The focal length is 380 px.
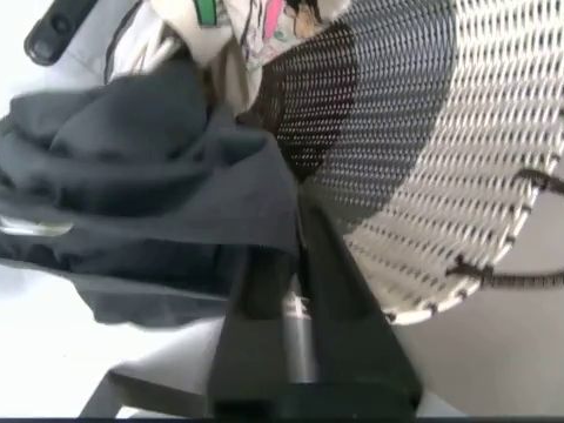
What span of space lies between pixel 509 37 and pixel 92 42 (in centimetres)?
53.4

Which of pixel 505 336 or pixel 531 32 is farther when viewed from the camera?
pixel 505 336

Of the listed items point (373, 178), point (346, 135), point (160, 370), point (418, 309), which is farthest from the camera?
point (160, 370)

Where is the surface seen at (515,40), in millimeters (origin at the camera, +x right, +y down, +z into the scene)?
(278, -205, 470)

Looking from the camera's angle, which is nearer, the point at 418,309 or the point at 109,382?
the point at 418,309

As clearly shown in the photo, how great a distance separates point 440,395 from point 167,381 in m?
0.589

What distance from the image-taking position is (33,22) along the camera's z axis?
45.6cm

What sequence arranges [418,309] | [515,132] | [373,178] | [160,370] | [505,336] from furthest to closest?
[505,336] → [160,370] → [373,178] → [515,132] → [418,309]

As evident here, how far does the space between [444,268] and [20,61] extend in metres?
0.543

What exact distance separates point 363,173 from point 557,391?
616mm

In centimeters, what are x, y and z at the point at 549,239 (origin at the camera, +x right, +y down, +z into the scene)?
(56.9, 5.9, 84.4)

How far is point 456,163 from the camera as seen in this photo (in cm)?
43.7

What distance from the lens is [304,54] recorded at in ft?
2.060

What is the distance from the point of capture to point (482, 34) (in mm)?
489

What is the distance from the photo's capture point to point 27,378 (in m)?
0.548

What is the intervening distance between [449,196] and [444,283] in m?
0.128

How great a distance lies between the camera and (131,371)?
25.85 inches

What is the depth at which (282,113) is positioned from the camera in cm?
66.4

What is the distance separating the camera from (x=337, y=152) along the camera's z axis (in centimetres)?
57.3

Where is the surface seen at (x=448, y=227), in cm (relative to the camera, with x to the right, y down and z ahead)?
(16.0, 1.5, 38.0)

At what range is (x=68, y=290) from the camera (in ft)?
1.849

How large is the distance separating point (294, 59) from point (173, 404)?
64.8cm

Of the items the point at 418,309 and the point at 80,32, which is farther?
the point at 80,32
